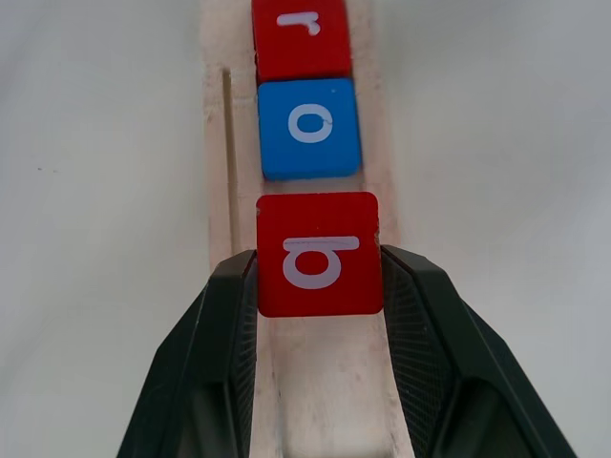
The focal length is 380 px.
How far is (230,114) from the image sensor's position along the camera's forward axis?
125mm

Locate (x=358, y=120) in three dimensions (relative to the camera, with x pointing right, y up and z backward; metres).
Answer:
(0.019, 0.034, -0.119)

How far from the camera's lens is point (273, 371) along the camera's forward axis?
0.109 meters

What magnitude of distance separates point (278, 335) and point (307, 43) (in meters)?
0.092

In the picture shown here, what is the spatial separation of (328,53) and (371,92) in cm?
1.8

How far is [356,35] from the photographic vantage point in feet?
0.413

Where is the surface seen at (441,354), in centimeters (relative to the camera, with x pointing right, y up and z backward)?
(2.3, -2.1, -6.1)

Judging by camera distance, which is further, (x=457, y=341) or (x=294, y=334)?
(x=294, y=334)

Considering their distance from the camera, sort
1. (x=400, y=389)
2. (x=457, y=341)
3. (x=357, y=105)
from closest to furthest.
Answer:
1. (x=457, y=341)
2. (x=400, y=389)
3. (x=357, y=105)

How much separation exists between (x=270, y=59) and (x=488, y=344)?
10.0 cm

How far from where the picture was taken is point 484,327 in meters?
0.066

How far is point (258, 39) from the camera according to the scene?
0.387 feet

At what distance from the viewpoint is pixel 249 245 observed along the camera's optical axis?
0.394 ft

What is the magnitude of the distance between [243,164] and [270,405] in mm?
74

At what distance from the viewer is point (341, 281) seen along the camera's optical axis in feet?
0.312

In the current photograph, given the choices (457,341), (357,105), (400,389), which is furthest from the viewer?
(357,105)

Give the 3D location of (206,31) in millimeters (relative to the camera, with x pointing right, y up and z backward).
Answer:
(-33, 71, -134)

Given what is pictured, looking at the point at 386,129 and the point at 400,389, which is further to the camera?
the point at 386,129

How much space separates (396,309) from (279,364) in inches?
1.71

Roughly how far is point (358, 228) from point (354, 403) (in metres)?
0.052

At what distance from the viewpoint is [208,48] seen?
5.12 inches

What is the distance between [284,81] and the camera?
11.8 cm
